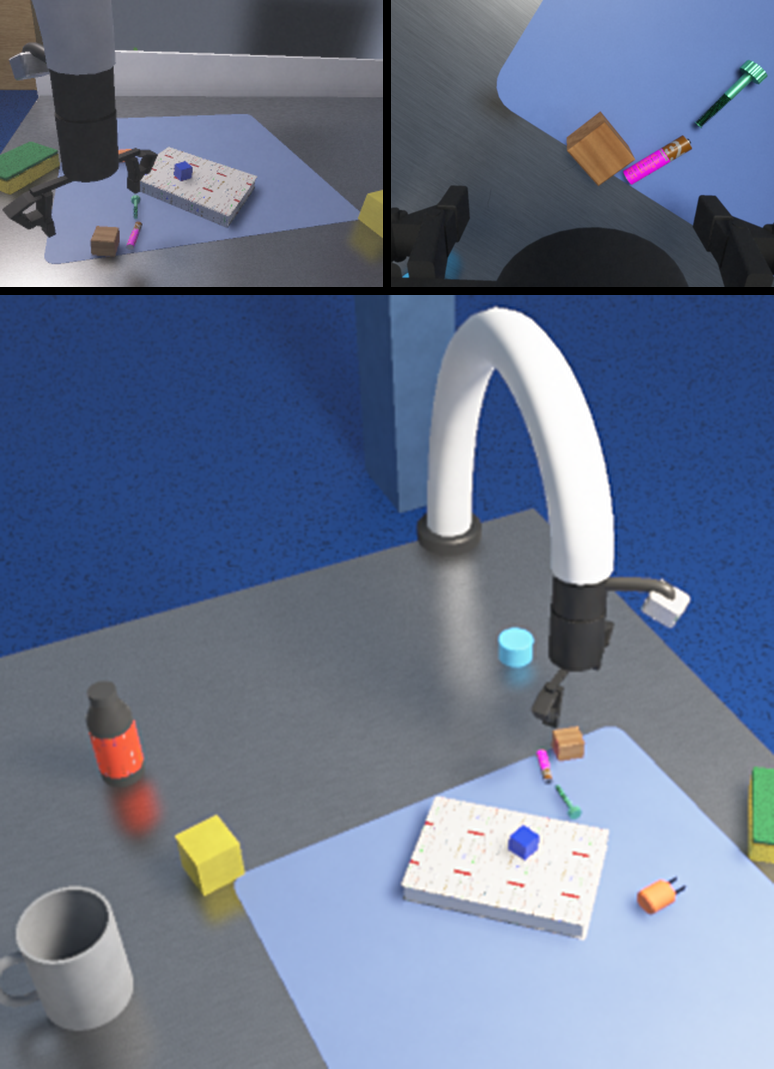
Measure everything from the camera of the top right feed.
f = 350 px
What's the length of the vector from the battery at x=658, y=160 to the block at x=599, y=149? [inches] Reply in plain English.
The distance of the battery at x=658, y=160 from the block at x=599, y=149 is about 1.7 in.
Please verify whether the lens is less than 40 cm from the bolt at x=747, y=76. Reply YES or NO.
YES
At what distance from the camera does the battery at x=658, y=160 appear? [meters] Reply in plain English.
The range from the camera to the battery at x=658, y=160 is 0.216 m.
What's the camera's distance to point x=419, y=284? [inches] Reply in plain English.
The z-distance from the camera to point x=419, y=284 is 3.9 in.
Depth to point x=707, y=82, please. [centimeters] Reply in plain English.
The range from the camera to point x=707, y=82 is 21.1 cm.
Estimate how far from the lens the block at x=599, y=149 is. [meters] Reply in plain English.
Relative to the camera, the block at x=599, y=149 sits at a depth of 0.195 m.
